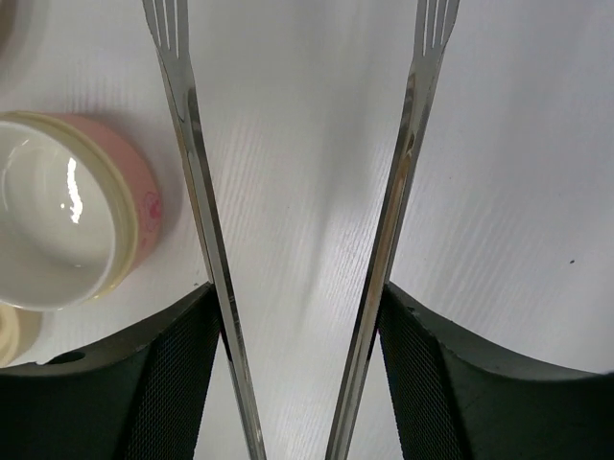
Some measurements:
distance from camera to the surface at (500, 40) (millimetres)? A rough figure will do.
About 211mm

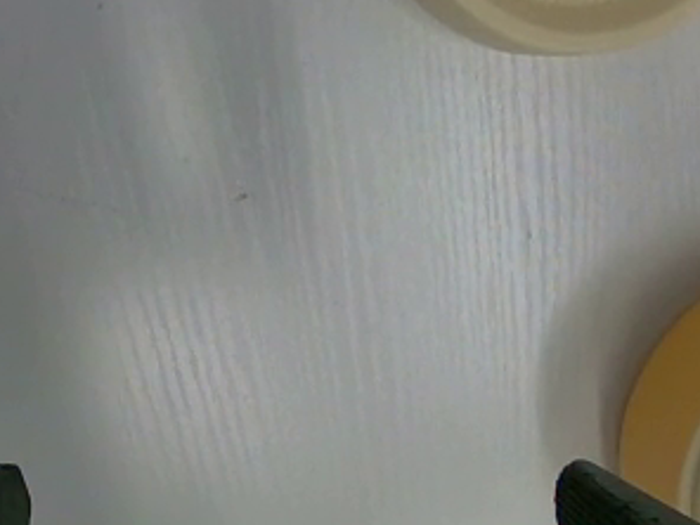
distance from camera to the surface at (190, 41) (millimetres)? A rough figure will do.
About 236mm

